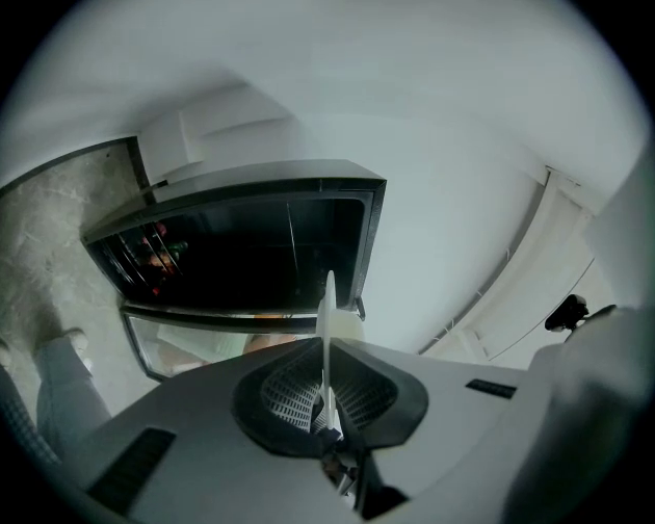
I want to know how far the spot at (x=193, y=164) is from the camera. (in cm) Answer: That's 51.8 centimeters.
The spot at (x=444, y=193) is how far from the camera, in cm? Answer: It's roughly 69.5 centimeters from the lens.
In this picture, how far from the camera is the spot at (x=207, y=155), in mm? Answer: The depth is 508 millimeters.
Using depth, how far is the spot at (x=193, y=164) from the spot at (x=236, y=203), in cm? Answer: My estimate is 64.2 centimeters.
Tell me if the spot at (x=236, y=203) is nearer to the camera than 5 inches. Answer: nope
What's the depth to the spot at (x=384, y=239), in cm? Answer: It's 86.9 centimeters away.
